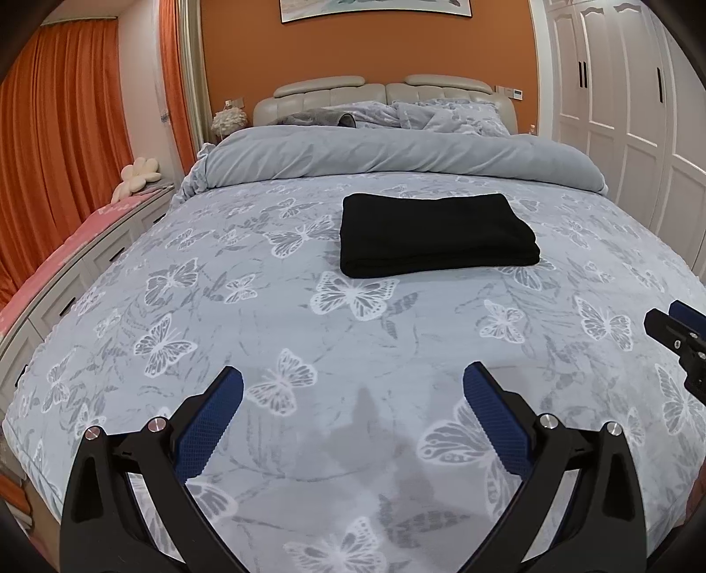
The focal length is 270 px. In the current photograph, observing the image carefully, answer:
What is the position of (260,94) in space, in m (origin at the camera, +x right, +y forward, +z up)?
(-0.715, 1.670, 1.516)

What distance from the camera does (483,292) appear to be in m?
0.336

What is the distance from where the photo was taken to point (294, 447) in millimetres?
200

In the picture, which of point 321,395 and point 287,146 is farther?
point 287,146

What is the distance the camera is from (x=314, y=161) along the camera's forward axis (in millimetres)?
898

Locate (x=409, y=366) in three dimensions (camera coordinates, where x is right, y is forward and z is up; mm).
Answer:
(58, 261, -80)

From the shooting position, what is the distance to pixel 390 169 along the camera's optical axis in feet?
2.856

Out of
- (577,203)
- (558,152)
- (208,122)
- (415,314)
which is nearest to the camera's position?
(415,314)

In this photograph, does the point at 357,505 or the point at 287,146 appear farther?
the point at 287,146

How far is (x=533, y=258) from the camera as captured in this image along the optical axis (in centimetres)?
36.8

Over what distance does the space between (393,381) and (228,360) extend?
0.184m

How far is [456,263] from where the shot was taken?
373mm

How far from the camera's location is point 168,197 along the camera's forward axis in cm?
160.4

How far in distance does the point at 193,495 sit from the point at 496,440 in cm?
23.9

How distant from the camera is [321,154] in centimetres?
89.2

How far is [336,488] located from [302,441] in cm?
5.3

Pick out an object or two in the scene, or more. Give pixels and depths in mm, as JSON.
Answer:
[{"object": "bed", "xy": [308, 334], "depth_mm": 308}, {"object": "cream flower-shaped cushion", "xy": [139, 174], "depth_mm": 1533}, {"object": "rolled-back duvet", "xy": [397, 154], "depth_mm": 846}]

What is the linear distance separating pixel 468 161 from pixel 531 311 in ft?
2.309
